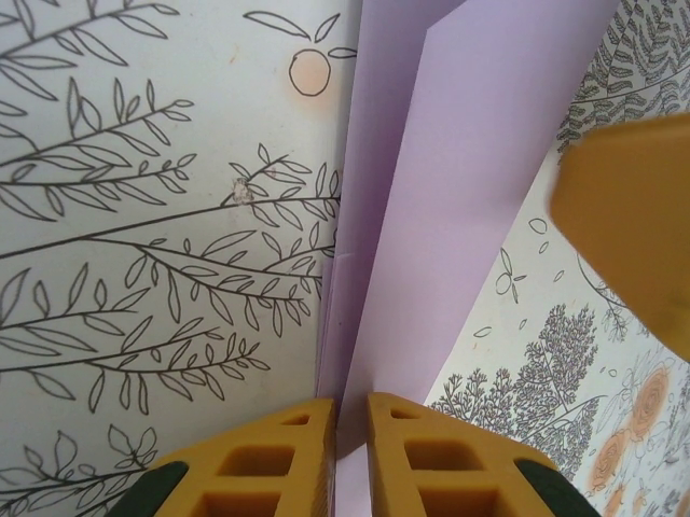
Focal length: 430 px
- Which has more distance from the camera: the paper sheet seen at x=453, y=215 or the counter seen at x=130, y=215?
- The paper sheet.
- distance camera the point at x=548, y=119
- Approximately 10.7 cm.
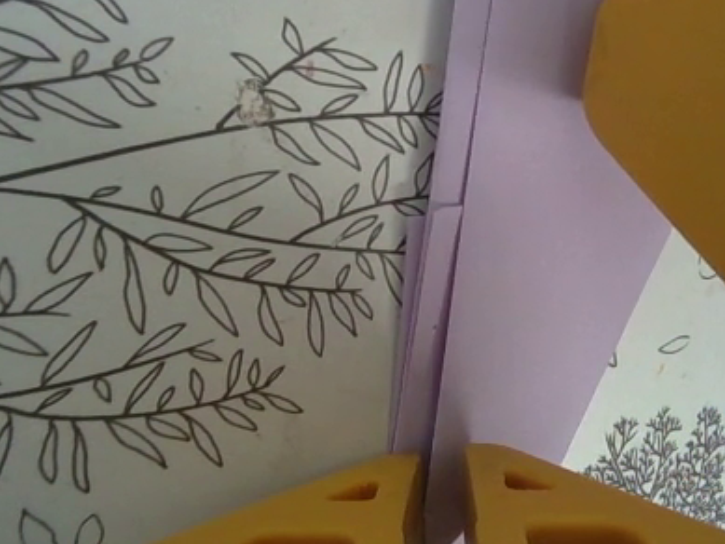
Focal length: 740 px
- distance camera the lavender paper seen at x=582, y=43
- Approximately 8.5 cm.
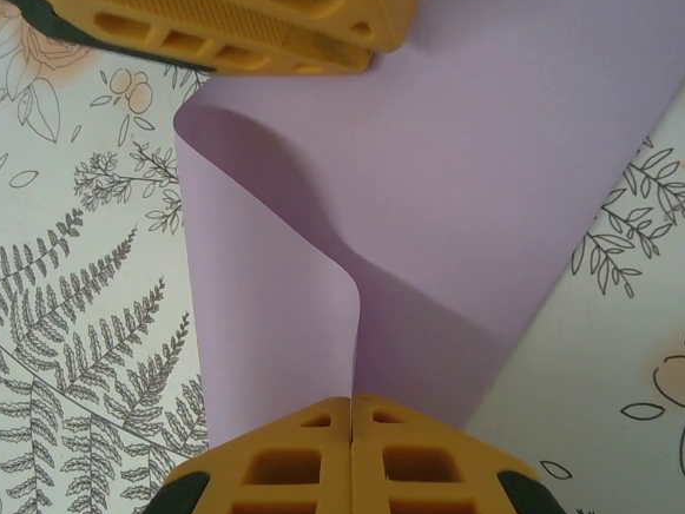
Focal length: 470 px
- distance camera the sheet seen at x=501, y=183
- Approximately 9.7 cm.
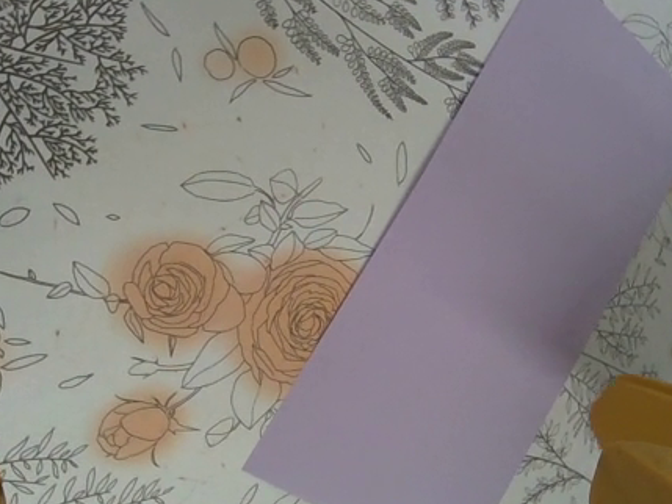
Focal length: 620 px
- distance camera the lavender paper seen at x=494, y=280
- Approximately 22.0 cm.
